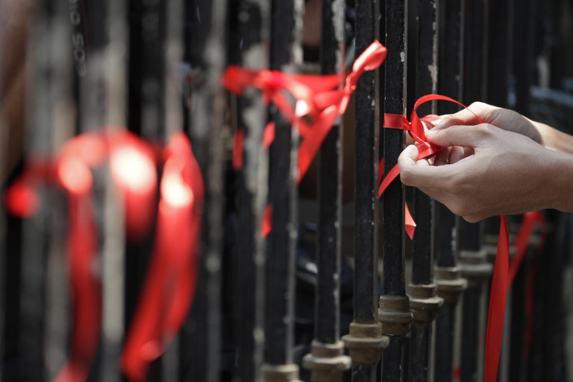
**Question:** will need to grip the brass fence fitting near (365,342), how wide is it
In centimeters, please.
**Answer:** 5 centimetres

